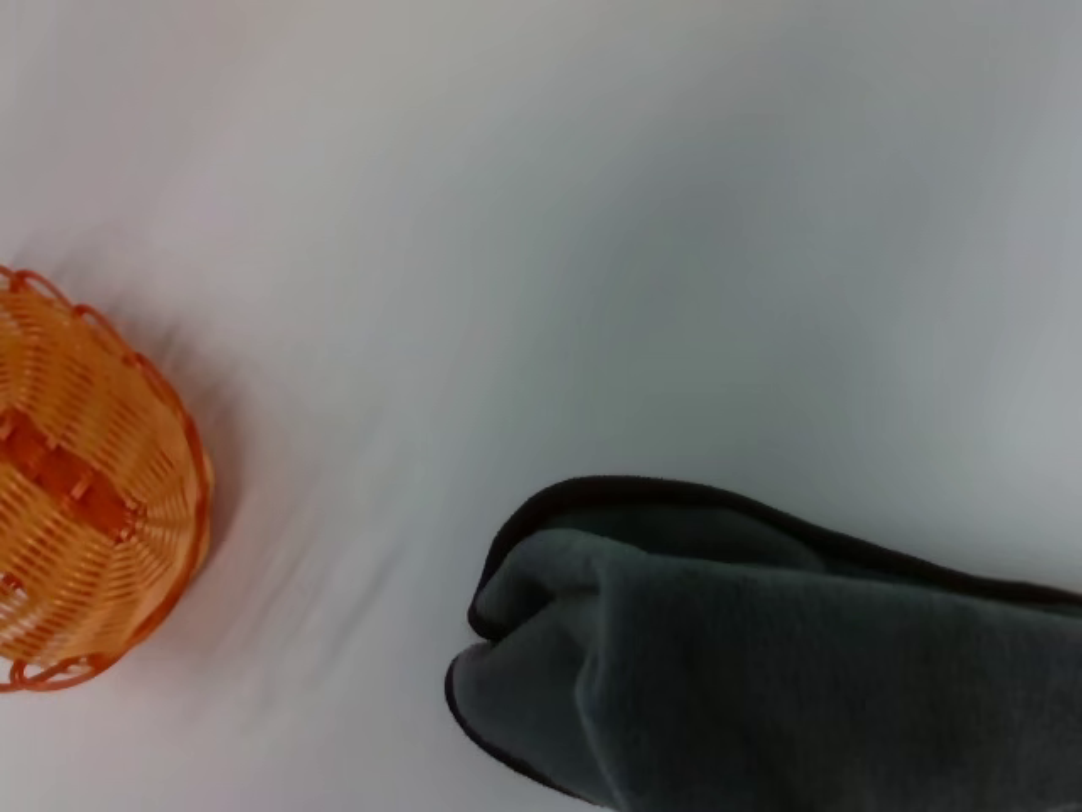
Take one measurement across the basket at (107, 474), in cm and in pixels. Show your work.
Real size ≈ 11.7 cm
Opposite edges: (106, 322), (106, 669)
Size in pixels = 669 − 322 = 347 px
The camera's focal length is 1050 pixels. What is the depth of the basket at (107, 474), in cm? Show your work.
Distance from the camera = focal length × real size ÷ size in pixels = 1050 × 11.7 ÷ 347 = 35.4 cm
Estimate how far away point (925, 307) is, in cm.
32.9
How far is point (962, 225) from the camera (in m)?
0.33
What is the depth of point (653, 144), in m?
0.34
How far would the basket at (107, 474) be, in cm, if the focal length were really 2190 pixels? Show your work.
Distance from the camera = focal length × real size ÷ size in pixels = 2190 × 11.7 ÷ 347 = 73.8 cm
